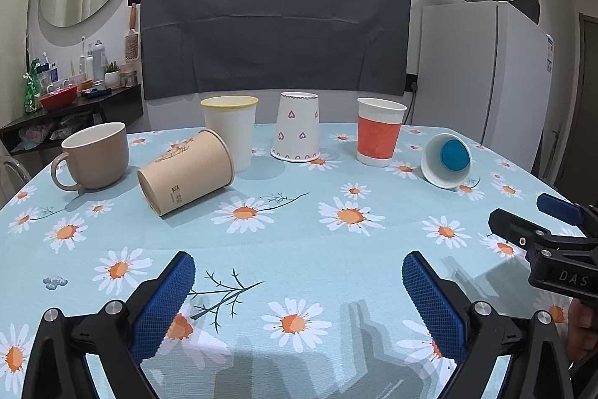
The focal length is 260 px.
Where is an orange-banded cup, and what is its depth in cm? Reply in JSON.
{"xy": [380, 117], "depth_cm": 32.4}
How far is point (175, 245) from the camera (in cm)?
19.8
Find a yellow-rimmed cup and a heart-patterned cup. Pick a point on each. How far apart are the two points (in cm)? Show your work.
Yellow-rimmed cup: pixel (229, 115), depth ≈ 28.1 cm
Heart-patterned cup: pixel (296, 132), depth ≈ 35.0 cm
Gap across the image ≈ 7.7 cm
Depth gap = 35.0 - 28.1 = 6.9 cm
Total distance = √(gap across the image² + depth gap²) = √(7.7² + 6.9²) = 10.3 cm
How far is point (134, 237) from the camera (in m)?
0.20
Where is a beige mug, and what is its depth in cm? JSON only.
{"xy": [96, 153], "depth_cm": 23.8}
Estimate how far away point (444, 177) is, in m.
0.33
